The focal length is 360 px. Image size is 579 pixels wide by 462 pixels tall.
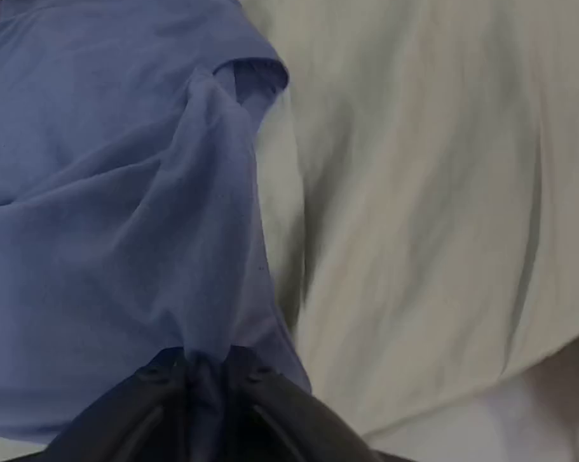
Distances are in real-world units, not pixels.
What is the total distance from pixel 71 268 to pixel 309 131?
0.14 meters

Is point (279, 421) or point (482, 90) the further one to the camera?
point (482, 90)

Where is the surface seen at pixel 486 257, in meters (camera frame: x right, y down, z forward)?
(0.090, 0.013, 0.151)

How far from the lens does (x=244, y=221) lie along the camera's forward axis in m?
0.13

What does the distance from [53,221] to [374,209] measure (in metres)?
0.15

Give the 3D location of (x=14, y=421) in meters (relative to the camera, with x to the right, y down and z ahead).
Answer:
(-0.143, 0.112, 0.141)

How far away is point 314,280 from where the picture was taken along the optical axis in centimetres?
15.1

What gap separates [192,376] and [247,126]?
4.33 inches

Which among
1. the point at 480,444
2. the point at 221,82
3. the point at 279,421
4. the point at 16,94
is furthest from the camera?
the point at 16,94

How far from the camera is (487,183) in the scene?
0.532 feet

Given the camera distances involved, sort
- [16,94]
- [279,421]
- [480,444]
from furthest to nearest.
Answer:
[16,94] > [480,444] > [279,421]

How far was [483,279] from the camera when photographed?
148 millimetres

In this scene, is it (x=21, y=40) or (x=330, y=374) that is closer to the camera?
(x=330, y=374)

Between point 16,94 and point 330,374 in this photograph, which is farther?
point 16,94

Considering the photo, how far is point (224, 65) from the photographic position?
7.18 inches

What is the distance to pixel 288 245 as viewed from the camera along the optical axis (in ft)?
0.51

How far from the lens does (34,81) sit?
20.0 centimetres

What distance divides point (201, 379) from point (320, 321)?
0.215ft

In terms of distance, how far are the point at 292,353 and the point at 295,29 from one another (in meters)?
0.18

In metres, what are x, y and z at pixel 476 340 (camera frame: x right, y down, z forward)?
(0.082, 0.047, 0.141)

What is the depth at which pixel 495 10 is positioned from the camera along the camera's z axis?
204 millimetres

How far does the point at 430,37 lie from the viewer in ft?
0.64

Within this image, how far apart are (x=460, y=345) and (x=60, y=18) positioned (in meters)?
0.35
